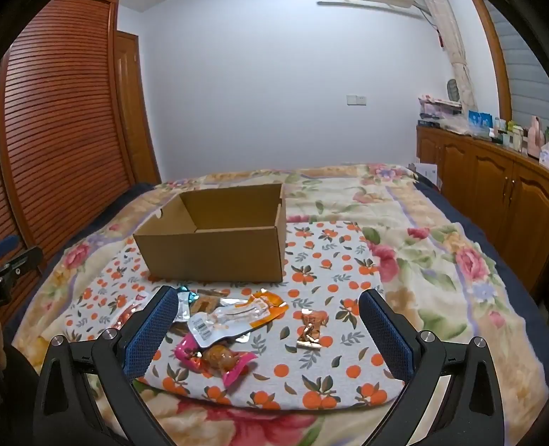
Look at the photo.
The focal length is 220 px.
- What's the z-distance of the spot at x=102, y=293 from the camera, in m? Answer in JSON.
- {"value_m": 0.40}
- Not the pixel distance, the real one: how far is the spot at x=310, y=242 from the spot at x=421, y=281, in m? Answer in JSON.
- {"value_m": 0.28}
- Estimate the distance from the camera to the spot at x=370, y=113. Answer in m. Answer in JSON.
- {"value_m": 1.61}
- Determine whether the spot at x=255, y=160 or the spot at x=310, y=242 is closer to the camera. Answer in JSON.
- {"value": "spot at x=310, y=242"}
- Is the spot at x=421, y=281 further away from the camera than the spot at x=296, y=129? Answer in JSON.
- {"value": false}
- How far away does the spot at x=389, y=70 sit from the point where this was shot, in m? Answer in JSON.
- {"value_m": 1.38}
